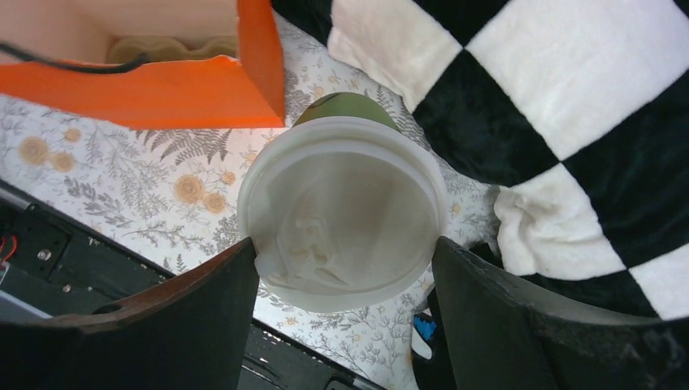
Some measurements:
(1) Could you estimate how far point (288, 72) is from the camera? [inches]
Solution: 19.4 in
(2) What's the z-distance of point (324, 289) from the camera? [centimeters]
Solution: 15.2 cm
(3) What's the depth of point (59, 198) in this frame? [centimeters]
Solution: 48.2 cm
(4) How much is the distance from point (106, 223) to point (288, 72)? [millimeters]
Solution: 329 mm
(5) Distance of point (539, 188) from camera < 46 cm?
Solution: yep
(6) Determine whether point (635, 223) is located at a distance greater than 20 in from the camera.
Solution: nope
